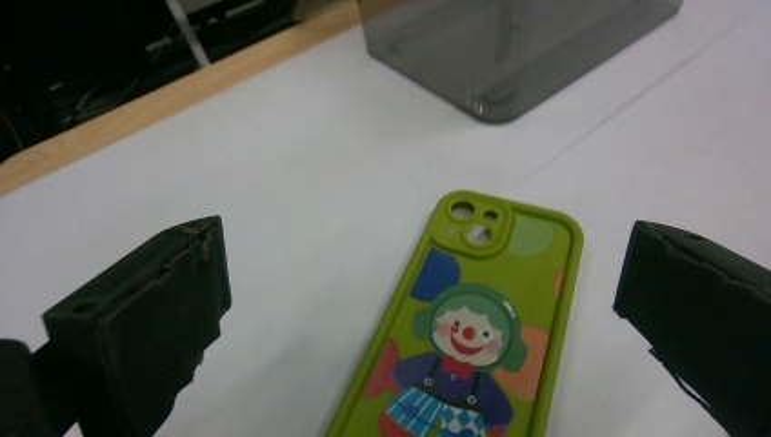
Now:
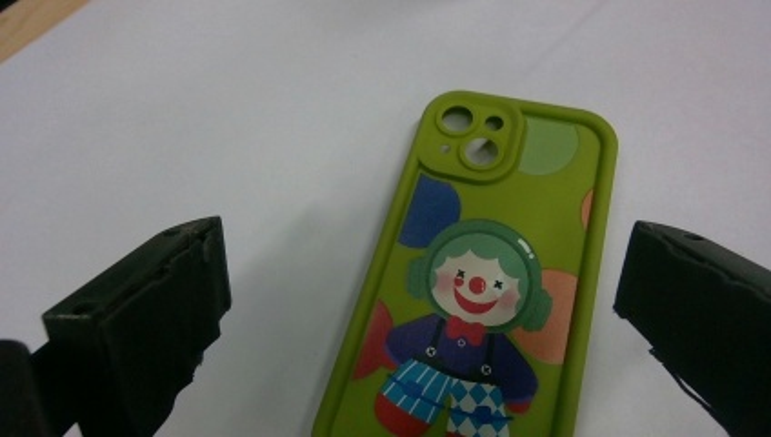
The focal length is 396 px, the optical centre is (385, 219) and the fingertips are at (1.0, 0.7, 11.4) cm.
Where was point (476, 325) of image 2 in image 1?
[466, 364]
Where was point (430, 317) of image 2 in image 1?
[429, 355]
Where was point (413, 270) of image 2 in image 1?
[419, 318]
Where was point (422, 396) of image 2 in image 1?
[418, 416]
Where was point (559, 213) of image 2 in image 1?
[536, 285]
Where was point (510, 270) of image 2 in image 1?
[496, 324]
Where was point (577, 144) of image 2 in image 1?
[552, 236]
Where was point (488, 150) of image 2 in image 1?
[485, 236]
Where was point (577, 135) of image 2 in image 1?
[553, 229]
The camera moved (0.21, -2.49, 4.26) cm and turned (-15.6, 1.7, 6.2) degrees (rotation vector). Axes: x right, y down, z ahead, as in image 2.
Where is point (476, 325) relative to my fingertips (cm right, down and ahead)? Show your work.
Match in image 1: (466, 364)
Lens distortion: small
With the camera's turn undone = (466, 364) rotated by (15.6, -1.7, -6.2) degrees = (458, 242)
Disparity in y = 242 - 325 = -83 px
Pixels from centre = 242 - 219 = 23 px
Depth = (focal length · move down - pixels from centre · move ahead) / disparity = (396 · (-2.49) - 23 · 4.26) / (-83) = (-986.04 - 97.98) / (-83) = -1084.02 / (-83) = 13.1 cm
Right of the camera = (x - centre x) · depth / focal length = (476 - 385) · 13.1 / 396 = 3.0 cm
Down from the camera = (y - centre y) · depth / focal length = (325 - 219) · 13.1 / 396 = 3.5 cm
From the fingertips = (right, down, depth) - fingertips = (3.0, 3.5, 13.1) - (1.0, 0.7, 11.4) = (2.0, 2.8, 1.7) cm
Between the fingers? no
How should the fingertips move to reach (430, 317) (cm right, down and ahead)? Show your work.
Match in image 1: (429, 355)
Lens distortion: small
With the camera's turn undone = (429, 355) rotated by (15.6, -1.7, -6.2) degrees = (423, 238)
Disparity in y = 238 - 317 = -79 px
Pixels from centre = 238 - 219 = 19 px
Depth = (focal length · move down - pixels from centre · move ahead) / disparity = (396 · (-2.49) - 19 · 4.26) / (-79) = (-986.04 - 80.94) / (-79) = -1066.98 / (-79) = 13.5 cm
Right of the camera = (x - centre x) · depth / focal length = (430 - 385) · 13.5 / 396 = 1.5 cm
Down from the camera = (y - centre y) · depth / focal length = (317 - 219) · 13.5 / 396 = 3.3 cm
From the fingertips = (right, down, depth) - fingertips = (1.5, 3.3, 13.5) - (1.0, 0.7, 11.4) = (0.5, 2.6, 2.1) cm
Between the fingers? no
